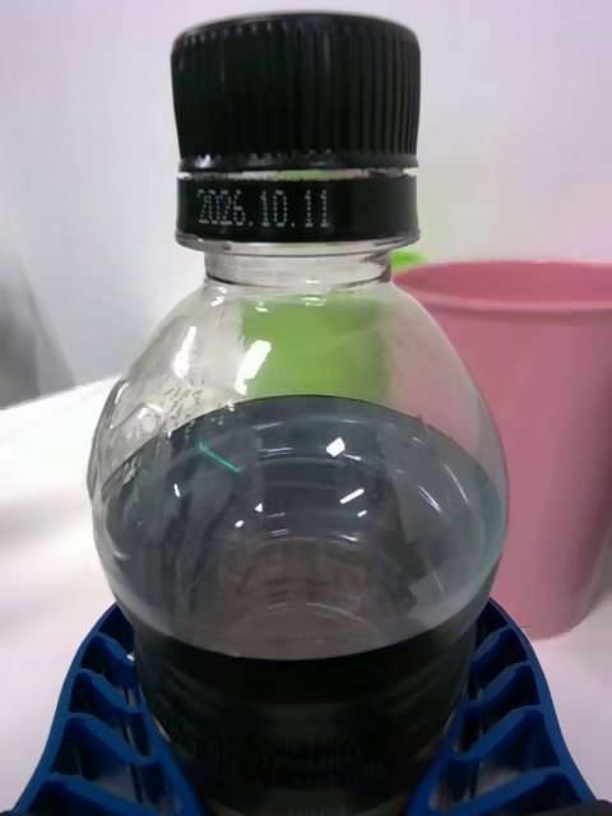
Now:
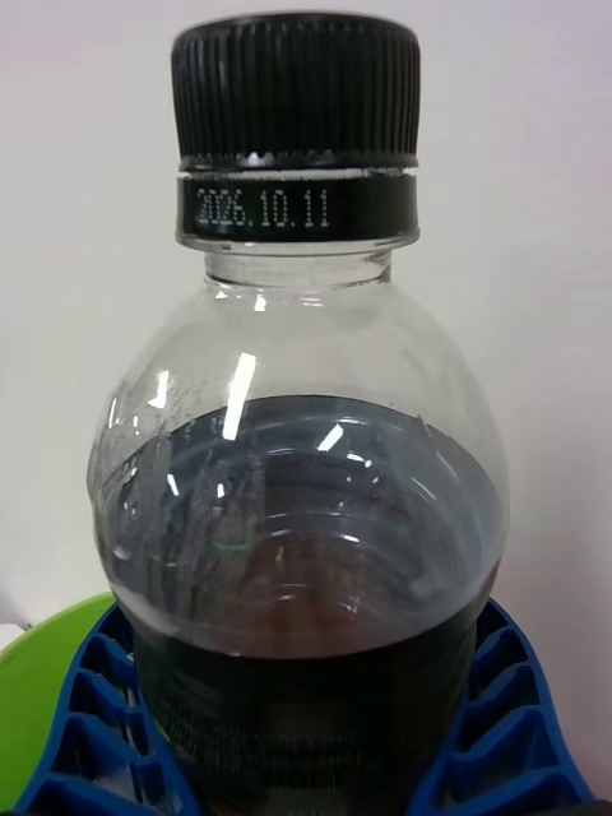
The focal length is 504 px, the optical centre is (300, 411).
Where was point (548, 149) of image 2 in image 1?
out of view
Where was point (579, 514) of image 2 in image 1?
out of view
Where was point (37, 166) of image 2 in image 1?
out of view
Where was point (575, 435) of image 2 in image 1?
out of view
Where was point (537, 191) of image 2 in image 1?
out of view
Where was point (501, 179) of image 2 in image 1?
out of view
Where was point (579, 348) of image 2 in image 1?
out of view
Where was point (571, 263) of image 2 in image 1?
out of view
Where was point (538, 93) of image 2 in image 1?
out of view
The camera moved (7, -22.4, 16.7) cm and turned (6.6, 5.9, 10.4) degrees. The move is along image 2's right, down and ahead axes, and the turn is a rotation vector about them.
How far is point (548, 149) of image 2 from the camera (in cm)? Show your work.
Same point in image 1: out of view, so can't triangulate
Depth by eye ~ 27.4 cm
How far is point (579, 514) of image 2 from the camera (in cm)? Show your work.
Same point in image 1: out of view, so can't triangulate
Depth by eye ~ 35.1 cm
